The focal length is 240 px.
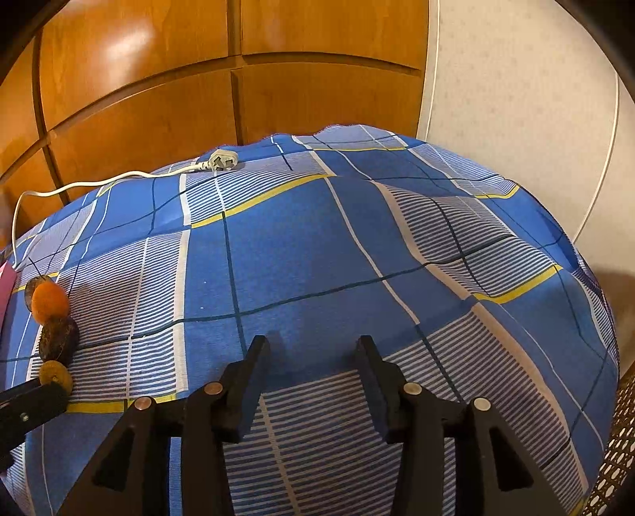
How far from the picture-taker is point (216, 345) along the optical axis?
4.77 inches

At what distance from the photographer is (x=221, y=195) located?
0.688 ft

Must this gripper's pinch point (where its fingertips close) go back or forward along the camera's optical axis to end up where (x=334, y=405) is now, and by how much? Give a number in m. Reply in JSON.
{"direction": "back", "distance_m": 0.028}

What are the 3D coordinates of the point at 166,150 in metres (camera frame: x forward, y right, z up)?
(0.319, -0.249, 0.214)

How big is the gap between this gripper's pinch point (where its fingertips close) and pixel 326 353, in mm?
11

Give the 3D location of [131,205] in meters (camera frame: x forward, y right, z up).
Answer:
(0.223, -0.215, 0.084)

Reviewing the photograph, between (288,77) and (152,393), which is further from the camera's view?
(288,77)

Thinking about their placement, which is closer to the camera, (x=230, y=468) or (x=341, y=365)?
(x=230, y=468)

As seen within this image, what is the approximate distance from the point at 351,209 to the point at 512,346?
0.153 meters

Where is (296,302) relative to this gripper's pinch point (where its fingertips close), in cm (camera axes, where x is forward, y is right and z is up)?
(1.5, -1.1, 2.1)

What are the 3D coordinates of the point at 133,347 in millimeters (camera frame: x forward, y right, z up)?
(115, -110, -43)

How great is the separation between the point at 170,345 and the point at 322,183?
0.166m

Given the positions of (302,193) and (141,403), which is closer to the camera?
(141,403)

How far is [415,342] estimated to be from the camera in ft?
0.404

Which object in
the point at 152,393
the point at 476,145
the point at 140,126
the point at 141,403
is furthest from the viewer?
the point at 476,145

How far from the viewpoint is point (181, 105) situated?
0.277 meters

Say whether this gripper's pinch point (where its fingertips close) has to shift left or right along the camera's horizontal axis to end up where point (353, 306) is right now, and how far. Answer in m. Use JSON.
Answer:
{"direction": "right", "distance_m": 0.023}

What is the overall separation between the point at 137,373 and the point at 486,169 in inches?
20.00

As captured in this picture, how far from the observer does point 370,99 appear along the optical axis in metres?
0.380

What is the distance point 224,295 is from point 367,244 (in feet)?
0.355

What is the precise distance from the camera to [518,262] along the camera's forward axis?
0.491 ft

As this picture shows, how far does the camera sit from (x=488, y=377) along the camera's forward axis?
99 millimetres

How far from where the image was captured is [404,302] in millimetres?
142

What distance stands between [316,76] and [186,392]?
18.28 inches

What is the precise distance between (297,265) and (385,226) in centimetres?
7.7

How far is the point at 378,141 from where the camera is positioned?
36.4 centimetres

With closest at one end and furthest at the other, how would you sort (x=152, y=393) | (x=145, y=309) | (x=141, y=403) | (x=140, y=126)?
(x=141, y=403)
(x=152, y=393)
(x=145, y=309)
(x=140, y=126)
